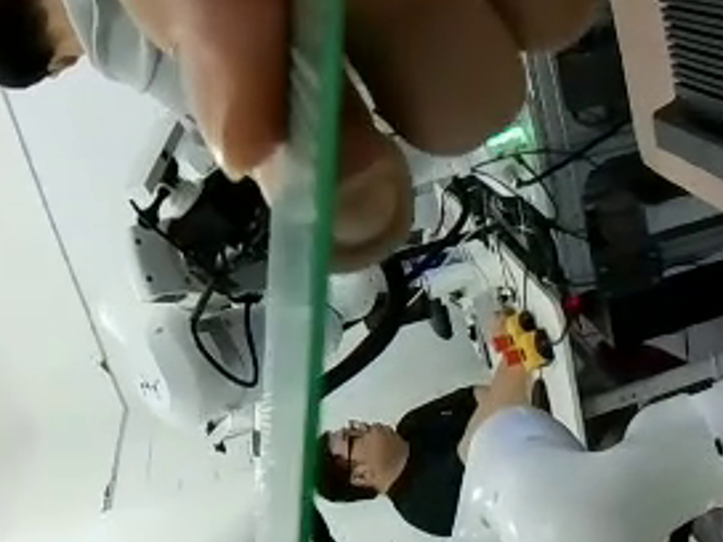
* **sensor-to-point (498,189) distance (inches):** 76.3
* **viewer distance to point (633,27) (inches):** 33.1
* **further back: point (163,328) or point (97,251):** point (97,251)
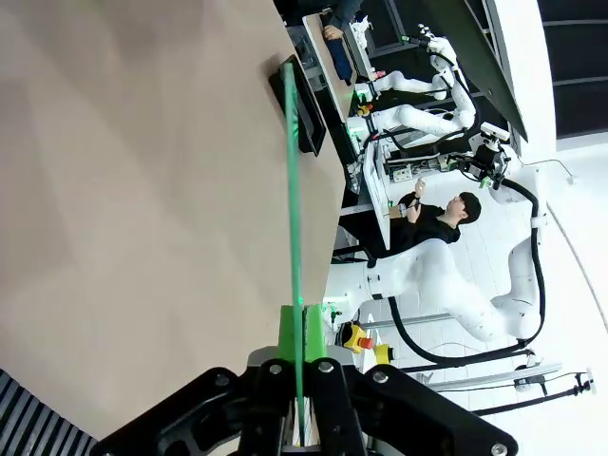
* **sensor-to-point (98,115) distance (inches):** 9.1
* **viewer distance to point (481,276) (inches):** 116.2
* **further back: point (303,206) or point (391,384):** point (303,206)
